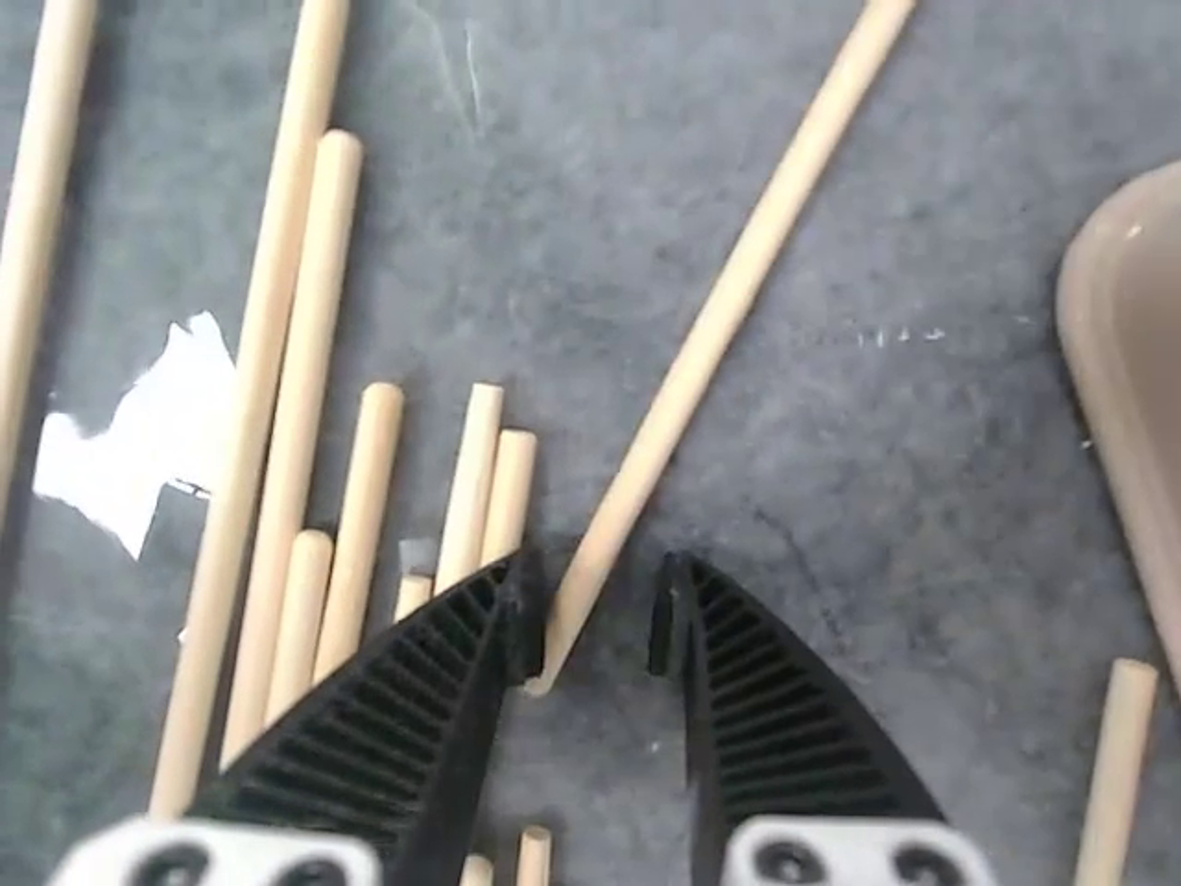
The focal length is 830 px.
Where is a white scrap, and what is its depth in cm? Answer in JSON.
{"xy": [130, 453], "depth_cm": 12.2}
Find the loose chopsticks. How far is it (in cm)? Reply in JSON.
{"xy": [279, 388], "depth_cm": 11.9}
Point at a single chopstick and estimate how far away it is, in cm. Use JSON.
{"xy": [711, 340], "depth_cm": 11.9}
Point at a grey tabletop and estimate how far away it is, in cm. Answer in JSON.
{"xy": [868, 480], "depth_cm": 12.3}
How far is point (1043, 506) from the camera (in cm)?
12.4
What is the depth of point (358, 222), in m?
0.12
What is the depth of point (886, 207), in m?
0.12
